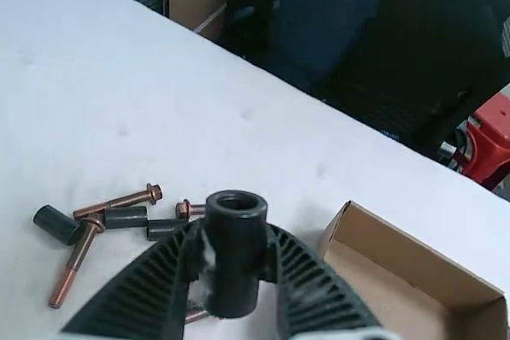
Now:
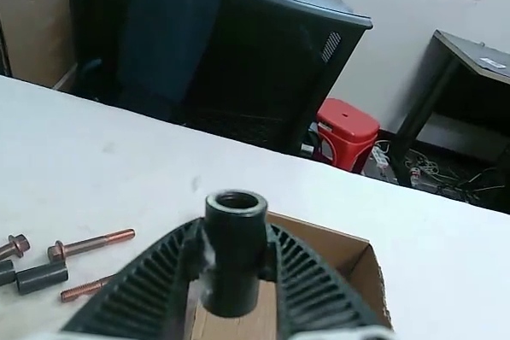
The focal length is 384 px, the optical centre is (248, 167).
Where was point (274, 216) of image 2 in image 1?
[401, 235]
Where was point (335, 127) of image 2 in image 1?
[485, 124]
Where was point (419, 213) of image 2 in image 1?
out of view
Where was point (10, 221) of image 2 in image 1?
[148, 166]
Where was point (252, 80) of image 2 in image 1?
[408, 63]
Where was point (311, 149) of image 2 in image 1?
[452, 149]
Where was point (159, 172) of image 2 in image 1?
[288, 148]
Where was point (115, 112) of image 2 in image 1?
[259, 74]
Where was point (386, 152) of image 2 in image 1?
out of view
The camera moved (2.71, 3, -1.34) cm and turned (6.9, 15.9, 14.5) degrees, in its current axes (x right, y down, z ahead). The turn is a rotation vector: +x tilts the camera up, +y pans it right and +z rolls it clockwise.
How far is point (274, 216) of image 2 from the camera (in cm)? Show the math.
In image 1: (401, 235)
Lens distortion: small
Without the rotation = (401, 235) rotated by (-6.9, -15.9, -14.5) degrees = (307, 251)
Shift in y = 251 - 216 = 35 px
Pixels from centre = 251 - 167 = 84 px
Depth = (focal length * move down - pixels from centre * move ahead) / shift = (384 * 3 - 84 * (-1.34)) / 35 = (1152 - (-112.56)) / 35 = 1264.56 / 35 = 36.1 cm
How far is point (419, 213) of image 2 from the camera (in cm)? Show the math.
In image 1: out of view, so can't triangulate
Depth by eye ≈ 51.2 cm
